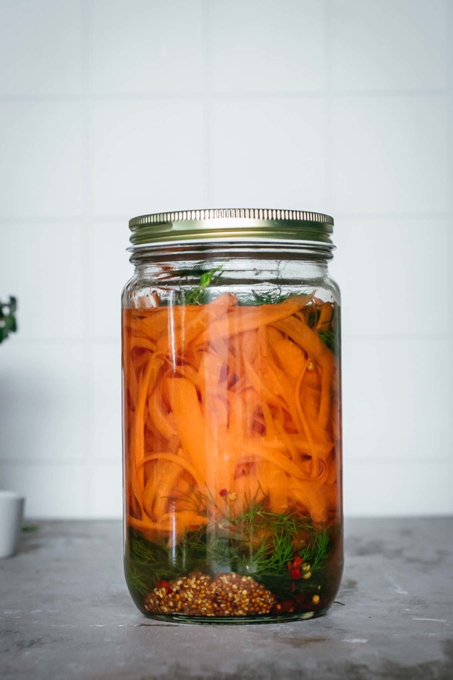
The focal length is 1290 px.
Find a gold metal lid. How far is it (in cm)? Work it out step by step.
Pixel: (231, 227)
Edge pixels: (129, 227), (333, 225)
Size in pixels = √((333 - 129)² + (227 - 225)²) = 204 px
Actual size ≈ 8.6 cm
Depth = focal length × actual size / size in pixels = 1290 × 8.6 / 204 = 54.4 cm
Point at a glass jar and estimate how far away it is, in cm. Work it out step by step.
Pixel: (231, 417)
Edge pixels: (231, 209), (234, 621)
Size in pixels = √((234 - 231)² + (621 - 209)²) = 412 px
Actual size ≈ 17.5 cm
Depth = focal length × actual size / size in pixels = 1290 × 17.5 / 412 = 54.8 cm
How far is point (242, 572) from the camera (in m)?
0.54
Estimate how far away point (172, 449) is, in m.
0.55
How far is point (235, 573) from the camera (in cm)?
54.1
